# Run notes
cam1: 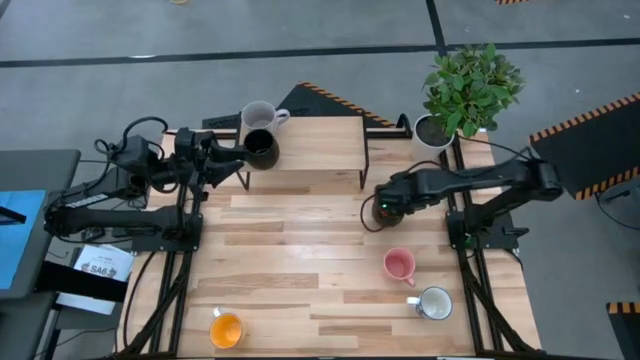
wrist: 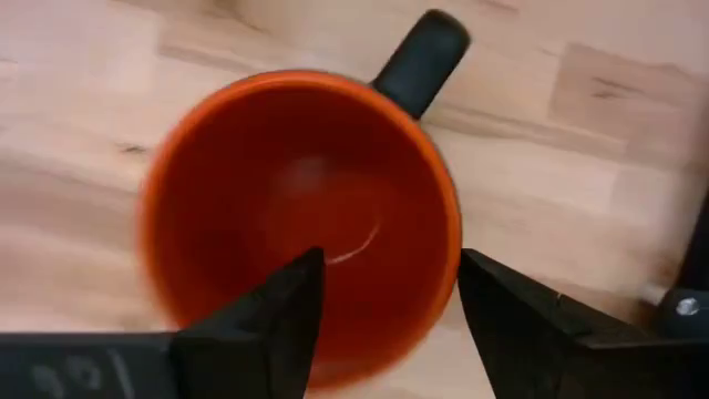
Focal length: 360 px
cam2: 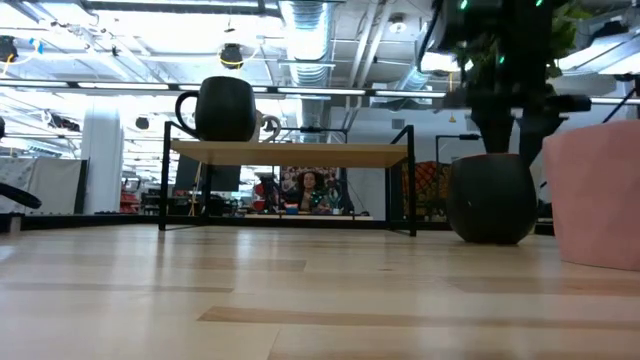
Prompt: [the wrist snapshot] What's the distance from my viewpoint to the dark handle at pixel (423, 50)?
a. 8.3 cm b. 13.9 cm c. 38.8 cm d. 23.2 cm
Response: b

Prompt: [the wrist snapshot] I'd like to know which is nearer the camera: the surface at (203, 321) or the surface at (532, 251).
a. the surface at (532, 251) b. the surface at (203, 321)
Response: b

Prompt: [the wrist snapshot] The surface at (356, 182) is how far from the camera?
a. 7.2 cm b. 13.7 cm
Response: b

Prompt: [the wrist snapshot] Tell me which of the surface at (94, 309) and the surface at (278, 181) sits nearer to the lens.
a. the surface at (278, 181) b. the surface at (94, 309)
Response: a

